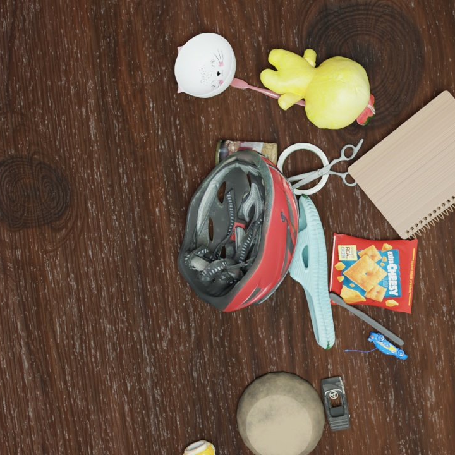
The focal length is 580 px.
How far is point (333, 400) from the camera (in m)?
1.012
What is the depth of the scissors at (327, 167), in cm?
102.4
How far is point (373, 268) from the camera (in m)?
1.008
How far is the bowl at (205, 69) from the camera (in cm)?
103.9
